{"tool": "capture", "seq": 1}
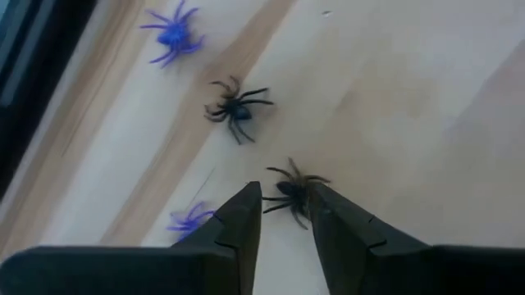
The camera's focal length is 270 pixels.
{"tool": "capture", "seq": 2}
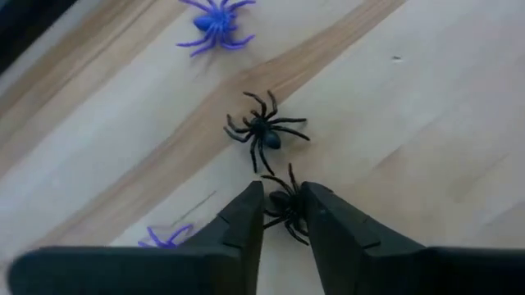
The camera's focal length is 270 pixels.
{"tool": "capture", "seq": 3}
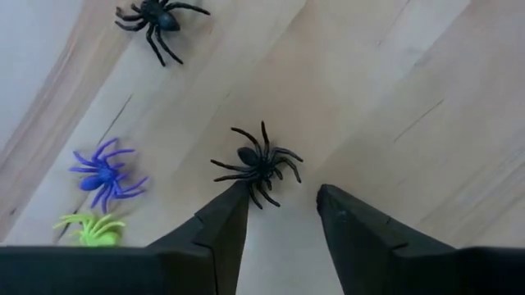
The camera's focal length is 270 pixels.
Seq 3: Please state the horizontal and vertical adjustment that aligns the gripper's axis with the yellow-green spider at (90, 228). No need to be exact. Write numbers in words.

left: three inches, down: one inch

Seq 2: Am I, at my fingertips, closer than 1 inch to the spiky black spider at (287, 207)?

yep

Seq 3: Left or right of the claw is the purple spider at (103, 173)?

left

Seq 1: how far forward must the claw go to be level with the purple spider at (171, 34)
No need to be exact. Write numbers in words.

two inches

